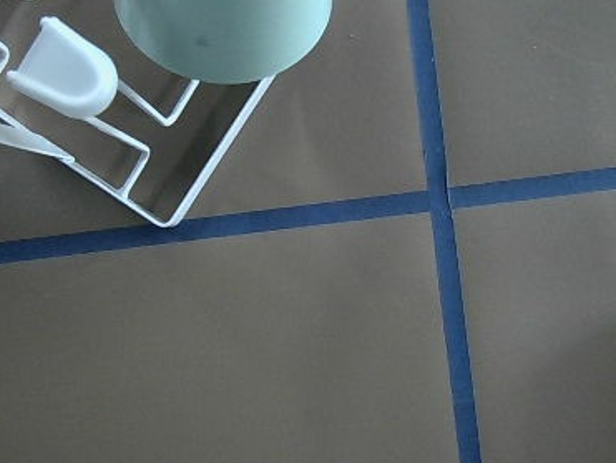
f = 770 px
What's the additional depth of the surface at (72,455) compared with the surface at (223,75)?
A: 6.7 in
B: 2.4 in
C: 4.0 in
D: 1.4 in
C
